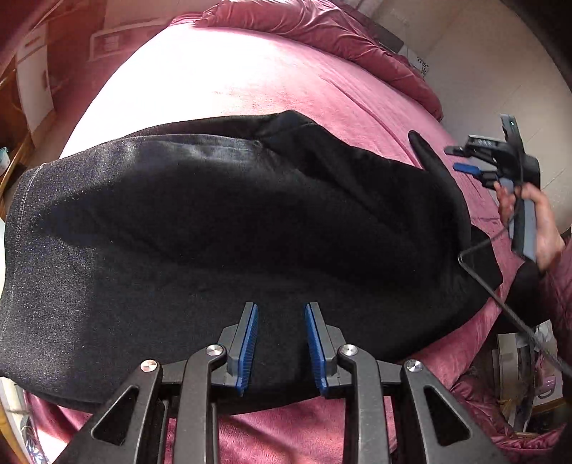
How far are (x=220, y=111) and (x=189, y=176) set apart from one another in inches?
5.14

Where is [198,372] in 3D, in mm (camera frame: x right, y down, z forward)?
(-29, 43, 65)

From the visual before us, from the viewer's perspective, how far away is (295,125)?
0.616ft

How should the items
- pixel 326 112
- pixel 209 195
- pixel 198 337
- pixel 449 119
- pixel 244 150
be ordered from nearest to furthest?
pixel 198 337, pixel 209 195, pixel 244 150, pixel 326 112, pixel 449 119

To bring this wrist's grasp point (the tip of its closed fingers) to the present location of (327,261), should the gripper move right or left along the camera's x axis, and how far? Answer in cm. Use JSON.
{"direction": "right", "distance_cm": 3.6}

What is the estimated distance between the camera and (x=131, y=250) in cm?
11.9

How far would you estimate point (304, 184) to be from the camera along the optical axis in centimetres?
17.6

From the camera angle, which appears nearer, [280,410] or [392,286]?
[280,410]

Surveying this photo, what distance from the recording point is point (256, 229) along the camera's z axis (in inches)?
5.99

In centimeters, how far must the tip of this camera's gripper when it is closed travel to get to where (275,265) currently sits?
3.4

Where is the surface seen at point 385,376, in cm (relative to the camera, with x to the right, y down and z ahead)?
(4.0, 4.9, 6.7)

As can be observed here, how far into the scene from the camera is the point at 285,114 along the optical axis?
192 millimetres

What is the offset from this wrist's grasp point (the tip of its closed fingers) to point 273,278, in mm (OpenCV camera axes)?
(-5, -14, 22)

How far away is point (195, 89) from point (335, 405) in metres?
0.386

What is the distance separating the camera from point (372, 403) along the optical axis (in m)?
0.050

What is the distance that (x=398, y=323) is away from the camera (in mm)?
170

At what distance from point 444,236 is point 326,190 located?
19.9 centimetres

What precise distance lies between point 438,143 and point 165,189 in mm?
872

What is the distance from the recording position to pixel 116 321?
9.7 centimetres

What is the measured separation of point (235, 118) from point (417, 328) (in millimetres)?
268

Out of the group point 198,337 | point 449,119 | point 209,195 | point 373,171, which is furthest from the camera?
point 449,119

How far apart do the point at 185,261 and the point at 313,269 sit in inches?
3.65

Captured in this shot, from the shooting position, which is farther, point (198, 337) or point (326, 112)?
point (326, 112)

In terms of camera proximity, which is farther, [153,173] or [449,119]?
[449,119]

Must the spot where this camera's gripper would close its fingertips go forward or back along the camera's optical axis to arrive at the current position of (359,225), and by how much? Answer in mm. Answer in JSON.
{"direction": "forward", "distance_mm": 55}

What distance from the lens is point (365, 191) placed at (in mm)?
203

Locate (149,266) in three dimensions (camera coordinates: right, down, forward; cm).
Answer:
(-8.4, 1.1, 12.2)
